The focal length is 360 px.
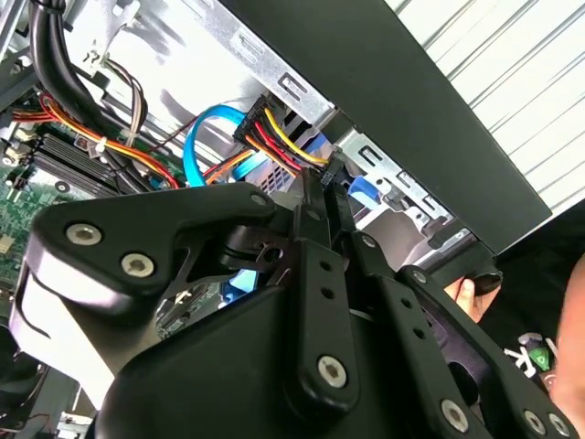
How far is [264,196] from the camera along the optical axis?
0.396 feet

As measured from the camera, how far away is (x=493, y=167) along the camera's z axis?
16.6 cm

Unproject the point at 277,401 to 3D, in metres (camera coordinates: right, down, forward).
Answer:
(-0.003, 0.032, 0.063)

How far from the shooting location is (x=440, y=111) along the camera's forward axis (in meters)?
0.15

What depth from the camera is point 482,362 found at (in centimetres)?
9.4

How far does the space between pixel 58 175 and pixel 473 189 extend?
1.036 feet

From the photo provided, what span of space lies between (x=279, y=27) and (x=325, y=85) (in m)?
0.03

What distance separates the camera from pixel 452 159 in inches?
6.34

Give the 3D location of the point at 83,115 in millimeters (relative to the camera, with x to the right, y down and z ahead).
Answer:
(-117, -57, 201)

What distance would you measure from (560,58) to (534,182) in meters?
0.14

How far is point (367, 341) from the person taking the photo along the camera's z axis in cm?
8.6

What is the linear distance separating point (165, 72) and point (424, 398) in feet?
0.96

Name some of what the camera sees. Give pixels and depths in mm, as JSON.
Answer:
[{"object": "power connector", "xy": [253, 121], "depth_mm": 166}]

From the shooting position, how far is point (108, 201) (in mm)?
80

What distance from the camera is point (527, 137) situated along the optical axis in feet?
1.18

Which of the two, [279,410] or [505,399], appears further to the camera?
[505,399]

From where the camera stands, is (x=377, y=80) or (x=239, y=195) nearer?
(x=239, y=195)
